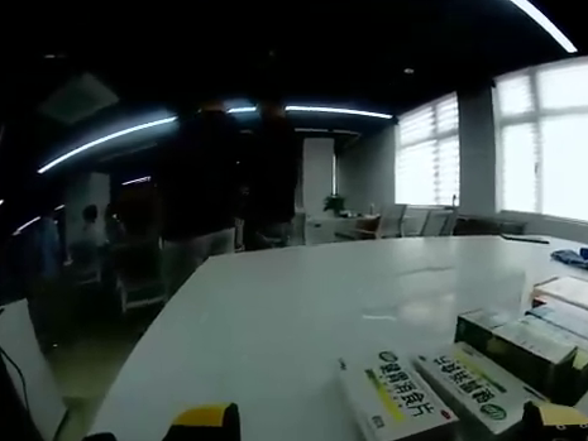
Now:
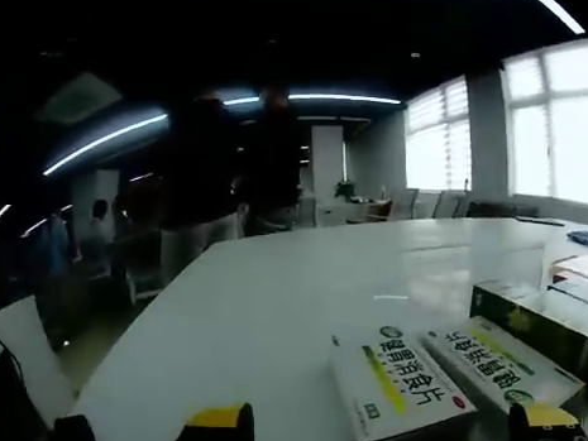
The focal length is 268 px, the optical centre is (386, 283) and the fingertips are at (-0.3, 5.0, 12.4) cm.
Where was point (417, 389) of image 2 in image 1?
[412, 404]
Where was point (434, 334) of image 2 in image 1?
[424, 358]
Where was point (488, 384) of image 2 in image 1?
[469, 400]
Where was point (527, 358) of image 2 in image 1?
[501, 378]
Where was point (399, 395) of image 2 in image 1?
[398, 409]
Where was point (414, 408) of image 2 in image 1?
[410, 419]
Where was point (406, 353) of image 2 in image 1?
[402, 374]
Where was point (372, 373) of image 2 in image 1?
[375, 392]
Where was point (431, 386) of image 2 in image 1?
[423, 401]
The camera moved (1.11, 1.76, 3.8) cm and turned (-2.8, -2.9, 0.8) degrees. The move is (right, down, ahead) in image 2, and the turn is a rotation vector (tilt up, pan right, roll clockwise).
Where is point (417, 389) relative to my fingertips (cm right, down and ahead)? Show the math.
Match in image 1: (412, 404)
Lens distortion: small
With the camera's turn undone = (412, 404) rotated by (2.8, 2.9, -0.8) degrees = (427, 389)
Disparity in x = 427 − 417 = 10 px
Pixels from centre = 427 − 386 = 41 px
Depth = (focal length × move right − pixels from centre × move ahead) / disparity = (268 × 1.11 − 41 × 3.8) / 10 = (297.48 − 155.8) / 10 = 141.68 / 10 = 14.2 cm
Right of the camera ≈ 1.8 cm
Down from the camera ≈ 5.9 cm
From the fingertips = (right, down, depth) − fingertips = (1.8, 5.9, 14.2) − (-0.3, 5.0, 12.4) = (2.1, 0.9, 1.8) cm
Would the fingertips close on that exact spot? no
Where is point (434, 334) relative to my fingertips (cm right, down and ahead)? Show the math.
Match in image 1: (424, 358)
Lens distortion: too large to triangulate
Depth by eye ≈ 20.3 cm
Right of the camera = (x − centre x) × depth / focal length = (434 − 386) × 20.3 / 268 = 3.6 cm
Down from the camera = (y − centre y) × depth / focal length = (334 − 283) × 20.3 / 268 = 3.9 cm
From the fingertips = (right, down, depth) − fingertips = (3.6, 3.9, 20.3) − (-0.3, 5.0, 12.4) = (3.9, -1.1, 7.9) cm
Would the fingertips close on that exact spot? no
